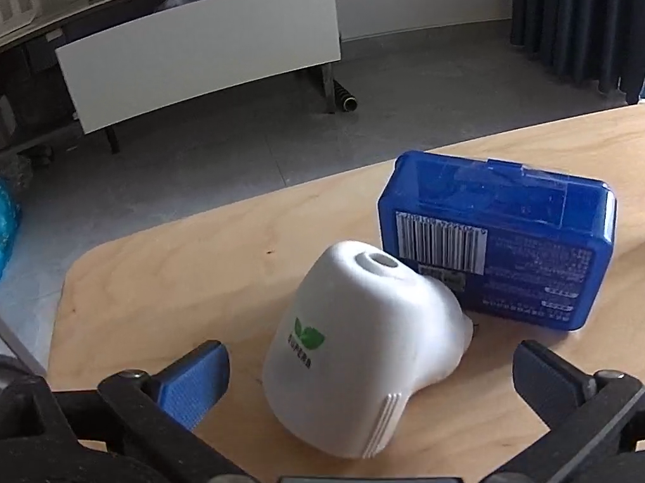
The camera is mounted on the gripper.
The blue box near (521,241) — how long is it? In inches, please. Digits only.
3

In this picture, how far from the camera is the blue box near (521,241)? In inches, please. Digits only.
7

